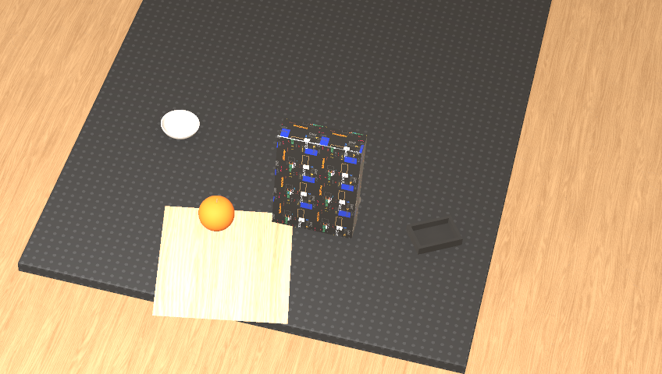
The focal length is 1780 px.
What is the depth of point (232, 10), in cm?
440.2
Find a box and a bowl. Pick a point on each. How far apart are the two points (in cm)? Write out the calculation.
Box: at (318, 178), depth ≈ 380.4 cm
Bowl: at (179, 124), depth ≈ 411.9 cm
Offset across the image ≈ 34.6 cm
Depth offset = 411.9 - 380.4 = 31.5 cm
Distance = sqrt(offset across the image^2 + depth offset^2) = sqrt(34.6^2 + 31.5^2) = 46.8 cm
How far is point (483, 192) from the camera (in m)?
4.047
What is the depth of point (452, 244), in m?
3.921
